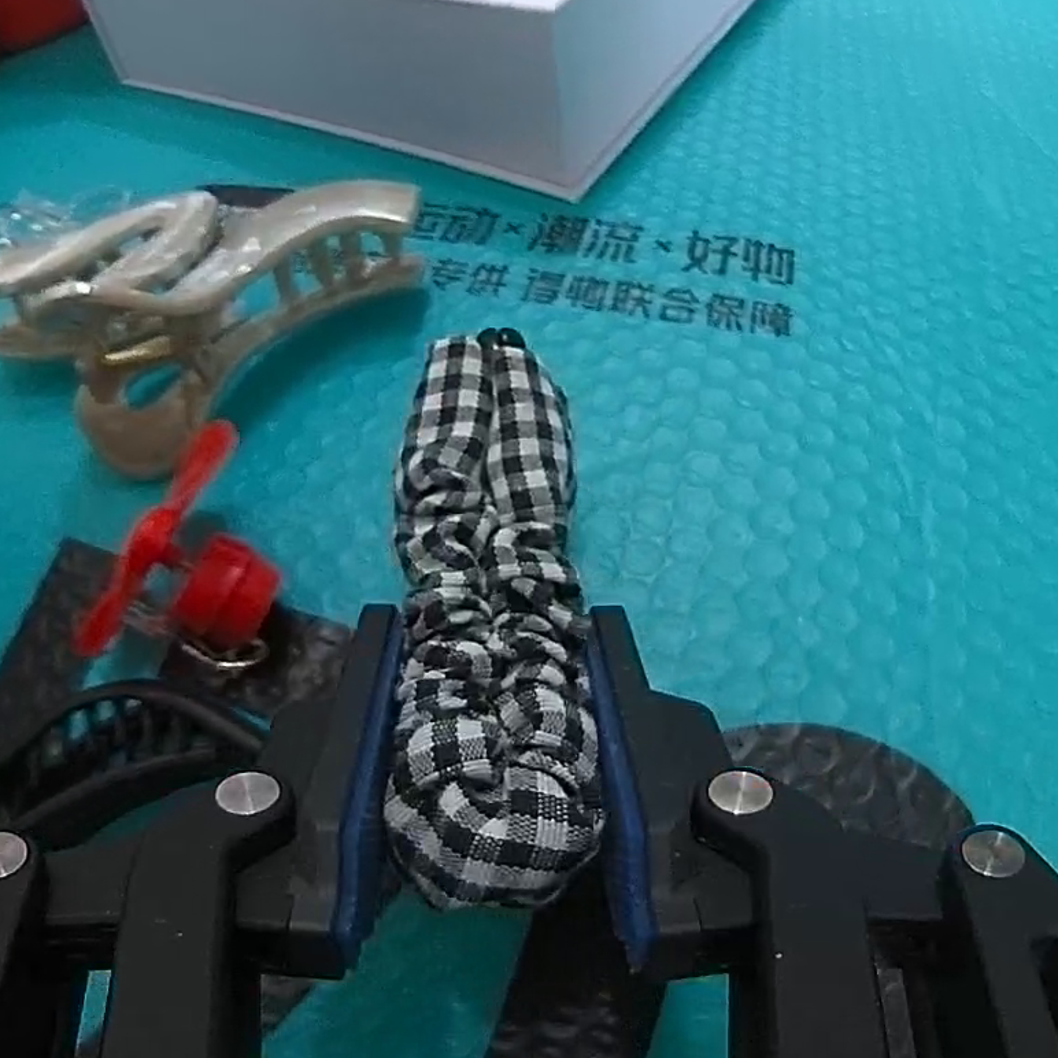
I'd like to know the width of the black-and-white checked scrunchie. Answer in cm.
about 2.4 cm
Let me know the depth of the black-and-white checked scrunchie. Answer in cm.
about 8.8 cm
